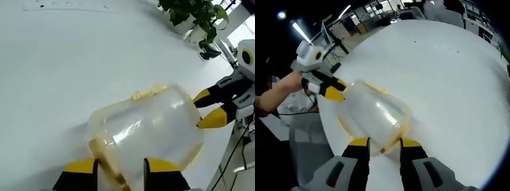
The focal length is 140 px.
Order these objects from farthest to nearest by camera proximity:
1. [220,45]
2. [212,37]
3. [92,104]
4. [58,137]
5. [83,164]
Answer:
[220,45]
[212,37]
[92,104]
[58,137]
[83,164]

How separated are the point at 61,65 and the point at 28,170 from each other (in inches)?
6.79

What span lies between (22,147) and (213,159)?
432mm

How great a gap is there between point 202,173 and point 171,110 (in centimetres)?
21.6

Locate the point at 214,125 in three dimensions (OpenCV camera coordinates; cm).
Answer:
(13.2, 4.6, 17.9)

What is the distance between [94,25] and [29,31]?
16.0 centimetres

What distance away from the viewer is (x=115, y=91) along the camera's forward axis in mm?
246

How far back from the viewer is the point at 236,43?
12.348 ft

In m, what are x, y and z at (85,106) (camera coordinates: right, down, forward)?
(-0.063, 0.016, 0.204)

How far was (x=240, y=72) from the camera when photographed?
0.20 m

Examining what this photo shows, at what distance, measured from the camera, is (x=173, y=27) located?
0.59 metres

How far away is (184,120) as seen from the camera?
0.20m

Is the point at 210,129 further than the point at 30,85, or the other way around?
the point at 210,129

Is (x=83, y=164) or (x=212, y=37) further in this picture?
(x=212, y=37)

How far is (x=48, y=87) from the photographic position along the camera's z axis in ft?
0.61

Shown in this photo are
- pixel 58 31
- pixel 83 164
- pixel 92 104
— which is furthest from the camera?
pixel 58 31

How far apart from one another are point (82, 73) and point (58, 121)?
9.4cm

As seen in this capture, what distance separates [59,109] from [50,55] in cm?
10.3

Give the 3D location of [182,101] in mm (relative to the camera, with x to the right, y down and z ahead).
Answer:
(88, 9, 211)

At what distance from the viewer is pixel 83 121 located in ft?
0.63

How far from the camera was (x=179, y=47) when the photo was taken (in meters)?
0.51

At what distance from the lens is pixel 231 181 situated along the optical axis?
1.58 meters
